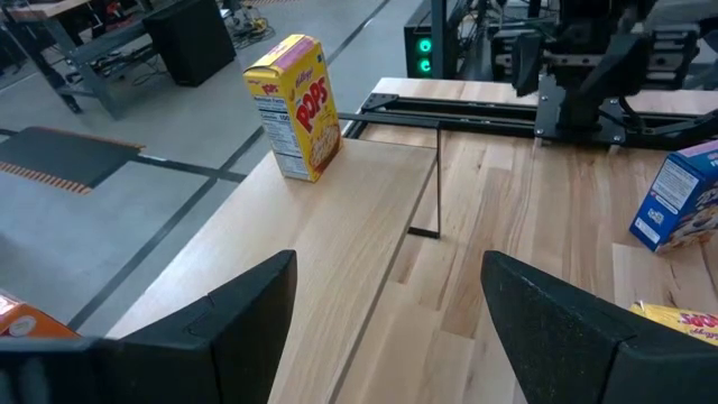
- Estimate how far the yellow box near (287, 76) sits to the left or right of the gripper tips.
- Left: 2.9 in
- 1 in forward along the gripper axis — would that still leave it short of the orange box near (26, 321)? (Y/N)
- Y
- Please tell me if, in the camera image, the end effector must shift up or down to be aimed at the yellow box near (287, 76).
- Up
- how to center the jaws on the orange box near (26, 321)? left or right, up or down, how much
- Left: 6.7 in, down: 2.2 in
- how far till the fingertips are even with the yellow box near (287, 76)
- 9.3 in
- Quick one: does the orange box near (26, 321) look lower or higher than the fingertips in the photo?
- Lower
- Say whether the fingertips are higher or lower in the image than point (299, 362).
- Higher
